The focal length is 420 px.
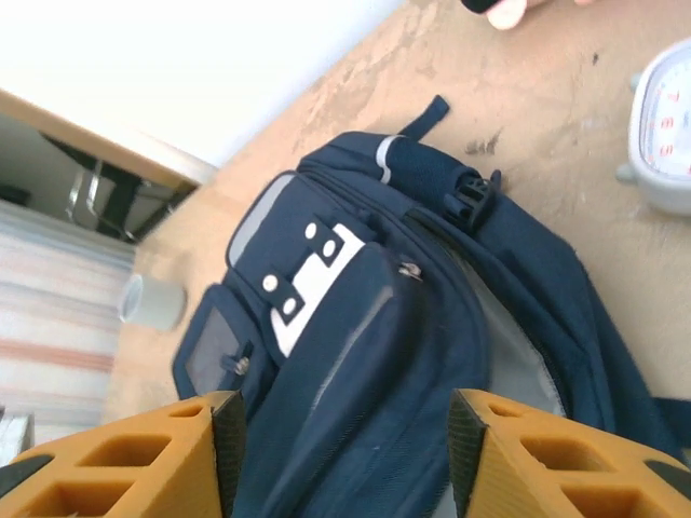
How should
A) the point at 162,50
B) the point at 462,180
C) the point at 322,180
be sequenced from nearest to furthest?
1. the point at 462,180
2. the point at 322,180
3. the point at 162,50

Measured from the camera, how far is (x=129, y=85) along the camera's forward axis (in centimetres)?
64.1

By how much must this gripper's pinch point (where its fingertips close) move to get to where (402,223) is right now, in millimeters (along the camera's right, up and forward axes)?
(37, 59, 197)

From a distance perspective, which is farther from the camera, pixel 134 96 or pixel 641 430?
pixel 134 96

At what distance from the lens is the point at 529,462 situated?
6.3 centimetres

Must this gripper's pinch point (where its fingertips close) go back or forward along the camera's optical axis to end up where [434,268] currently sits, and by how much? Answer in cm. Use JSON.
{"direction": "forward", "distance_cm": 15.8}

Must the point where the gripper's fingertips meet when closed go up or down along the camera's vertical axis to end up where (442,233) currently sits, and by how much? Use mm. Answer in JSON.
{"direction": "up", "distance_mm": 51}

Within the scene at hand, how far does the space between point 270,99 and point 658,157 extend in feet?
1.91

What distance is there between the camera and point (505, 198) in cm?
26.6

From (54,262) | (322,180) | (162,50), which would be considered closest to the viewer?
(322,180)

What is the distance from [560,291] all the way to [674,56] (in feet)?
0.47

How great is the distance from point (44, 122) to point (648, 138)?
2.741ft

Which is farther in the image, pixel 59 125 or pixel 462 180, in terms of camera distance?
pixel 59 125

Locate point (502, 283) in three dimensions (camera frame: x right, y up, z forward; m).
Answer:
(0.085, -0.014, 0.231)

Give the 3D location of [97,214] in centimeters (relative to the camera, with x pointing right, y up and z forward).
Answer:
(-155.4, 27.3, 260.7)

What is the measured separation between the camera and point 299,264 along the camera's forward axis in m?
0.35

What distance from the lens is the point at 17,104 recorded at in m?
0.66

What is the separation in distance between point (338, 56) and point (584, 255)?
1.594 feet

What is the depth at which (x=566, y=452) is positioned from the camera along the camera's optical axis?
0.234ft

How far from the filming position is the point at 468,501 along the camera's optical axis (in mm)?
81

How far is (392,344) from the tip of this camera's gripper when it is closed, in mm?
120

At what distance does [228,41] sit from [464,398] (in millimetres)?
633

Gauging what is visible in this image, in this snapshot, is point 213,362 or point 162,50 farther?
point 162,50

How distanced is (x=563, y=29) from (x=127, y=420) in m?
0.40

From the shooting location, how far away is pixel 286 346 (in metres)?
0.33

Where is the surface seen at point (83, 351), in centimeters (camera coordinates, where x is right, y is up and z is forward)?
(-50.8, -18.0, 80.6)

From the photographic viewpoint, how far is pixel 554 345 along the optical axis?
20.3 cm
